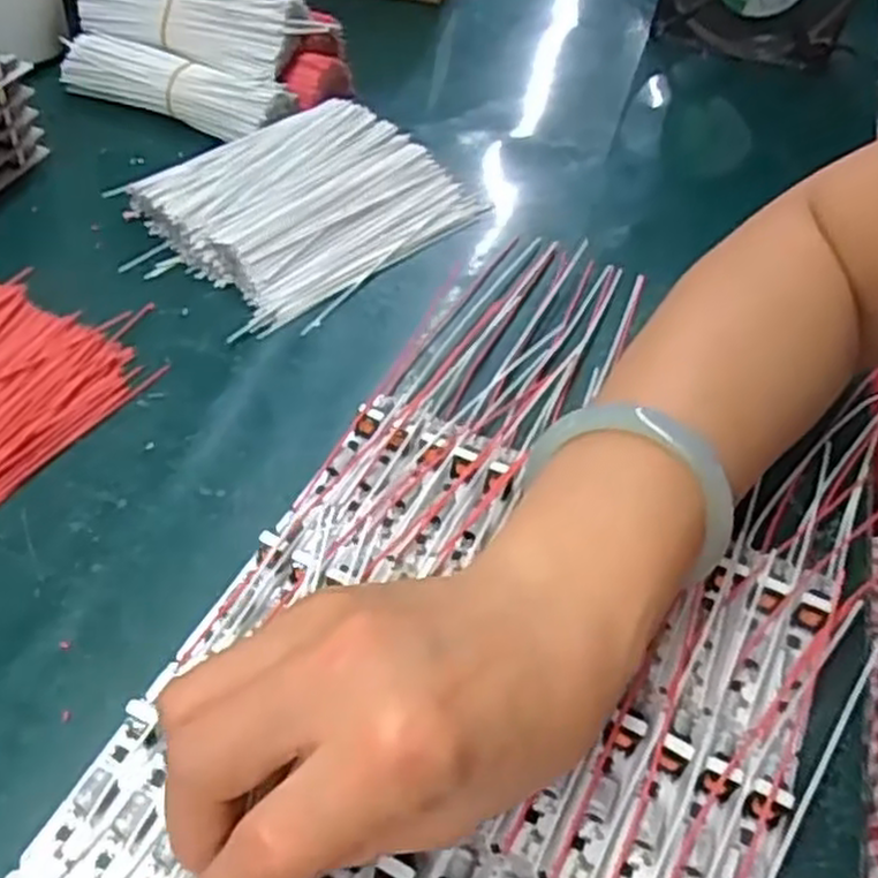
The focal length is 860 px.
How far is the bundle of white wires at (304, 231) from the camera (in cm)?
46.0
